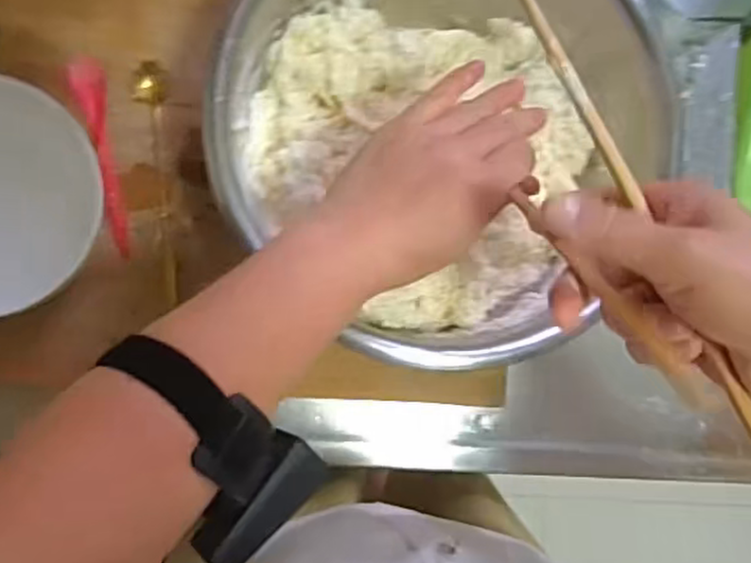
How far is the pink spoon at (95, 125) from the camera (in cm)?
51.1
